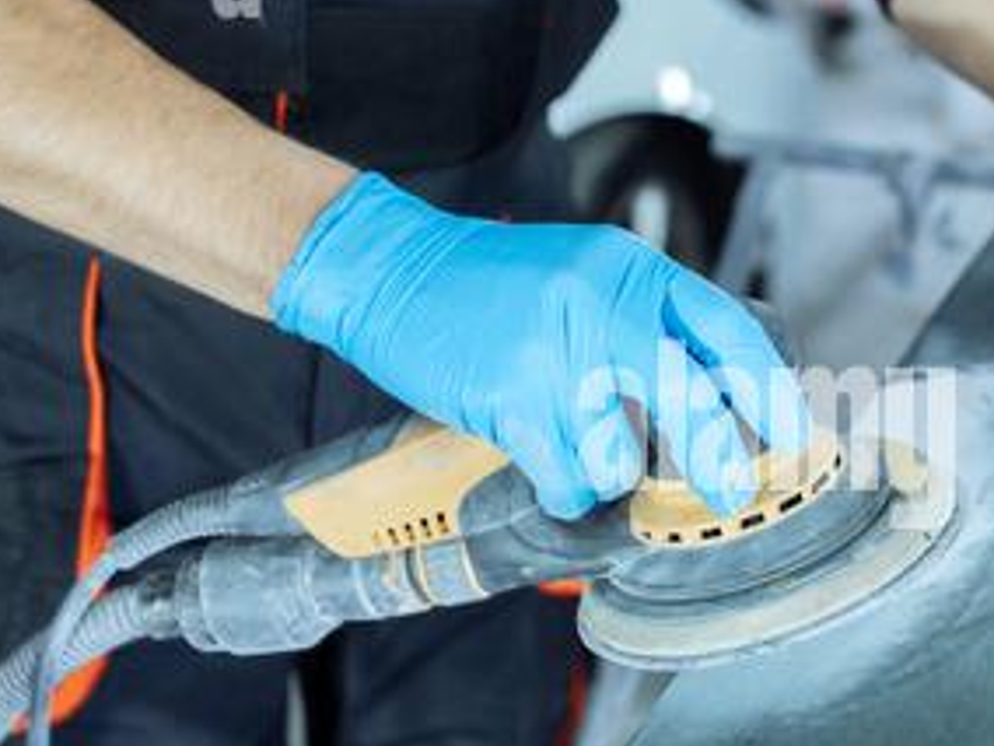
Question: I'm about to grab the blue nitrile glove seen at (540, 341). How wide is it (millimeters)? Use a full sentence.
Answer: To grasp the blue nitrile glove seen at (540, 341), the gripper must open about 87 millimeters.

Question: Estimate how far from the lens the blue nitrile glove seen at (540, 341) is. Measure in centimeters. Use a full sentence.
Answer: The blue nitrile glove seen at (540, 341) is at a depth of 87 centimeters.

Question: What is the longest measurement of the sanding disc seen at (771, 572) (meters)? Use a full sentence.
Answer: Measured end to end, the sanding disc seen at (771, 572) is approximately 0.15 meters.

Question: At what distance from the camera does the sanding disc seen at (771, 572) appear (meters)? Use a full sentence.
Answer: The camera sees the sanding disc seen at (771, 572) at a depth of 0.87 meters.

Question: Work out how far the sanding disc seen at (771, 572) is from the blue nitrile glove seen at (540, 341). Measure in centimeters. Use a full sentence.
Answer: Measured point to point, the sanding disc seen at (771, 572) and the blue nitrile glove seen at (540, 341) are 12 centimeters apart.

